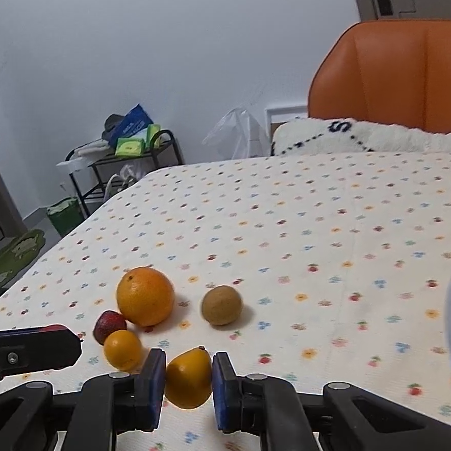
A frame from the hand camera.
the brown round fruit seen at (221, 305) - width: 1.1in
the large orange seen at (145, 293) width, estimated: 1.6in
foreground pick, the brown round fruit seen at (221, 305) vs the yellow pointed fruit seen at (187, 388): The yellow pointed fruit
